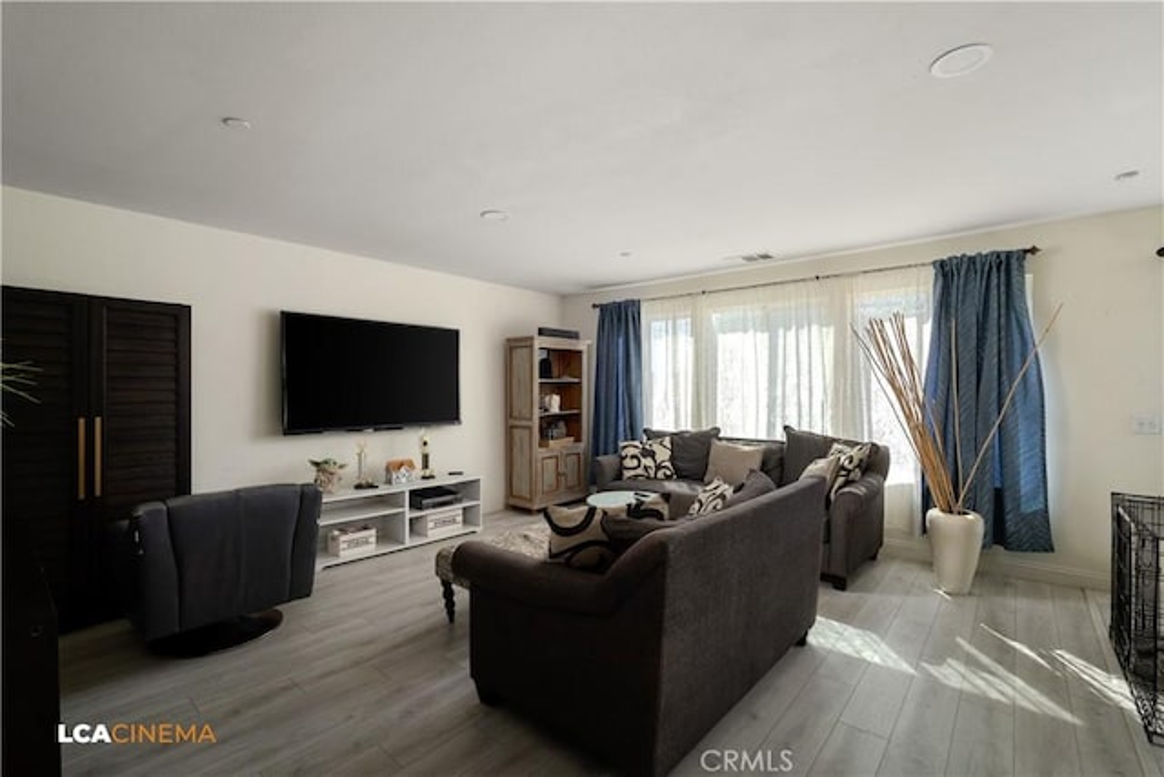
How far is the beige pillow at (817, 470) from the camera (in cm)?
357.6
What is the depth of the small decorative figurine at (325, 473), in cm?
380.7
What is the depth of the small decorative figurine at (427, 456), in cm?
451.2
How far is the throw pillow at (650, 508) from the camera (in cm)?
196.4
